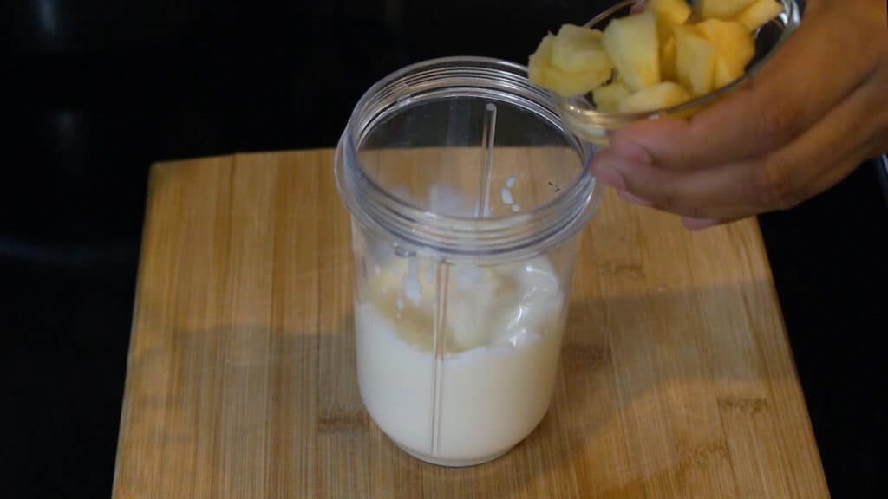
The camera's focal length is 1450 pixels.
Jaw opening for the chopped apple piece seen at (559, 76) in inches?
1.0 inches

what depth is the chopped apple piece seen at (559, 76) at
Answer in inches.
19.1 inches

